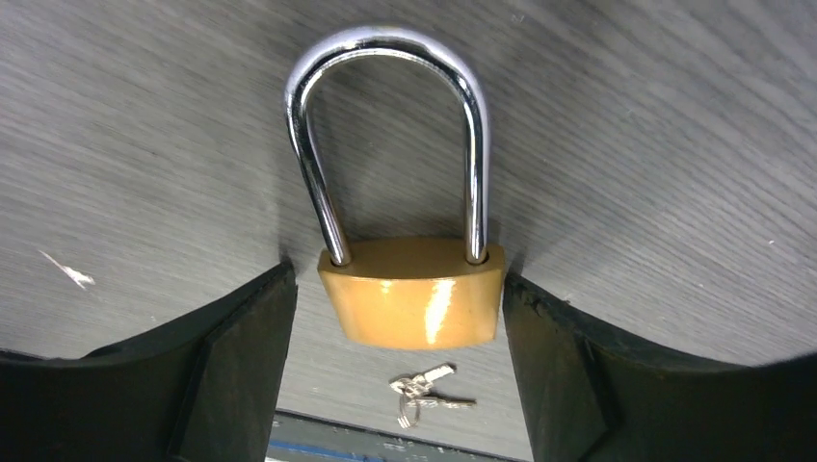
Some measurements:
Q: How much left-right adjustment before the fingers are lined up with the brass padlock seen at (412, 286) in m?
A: About 0.004 m right, I think.
